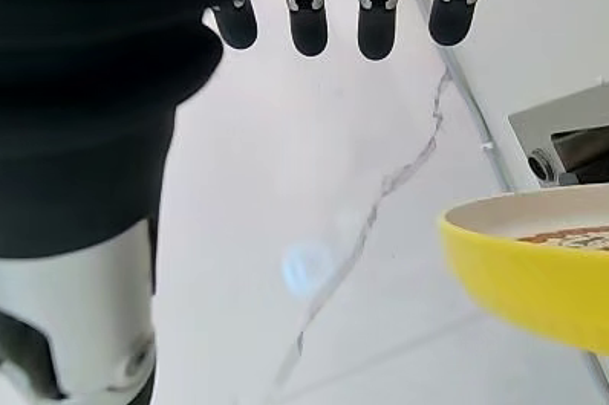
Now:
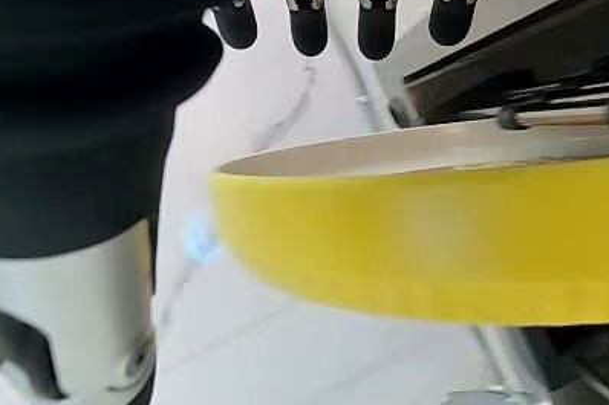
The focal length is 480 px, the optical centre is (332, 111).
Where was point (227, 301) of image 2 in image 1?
[339, 328]
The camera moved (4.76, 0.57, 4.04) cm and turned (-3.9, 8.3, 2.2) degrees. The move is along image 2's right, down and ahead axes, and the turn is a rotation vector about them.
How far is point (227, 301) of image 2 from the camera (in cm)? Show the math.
Same point in image 1: (339, 328)
Lens distortion: small
Corrected for the turn = (339, 328) rotated by (3.9, -8.3, -2.2) degrees = (277, 292)
Disparity in x = 277 - 227 = 50 px
Pixels from centre = 277 - 332 = -55 px
Depth = (focal length · move right - pixels from centre · move ahead) / disparity = (480 · 4.76 - (-55) · 4.04) / 50 = (2284.8 - (-222.2)) / 50 = 2507 / 50 = 50.1 cm
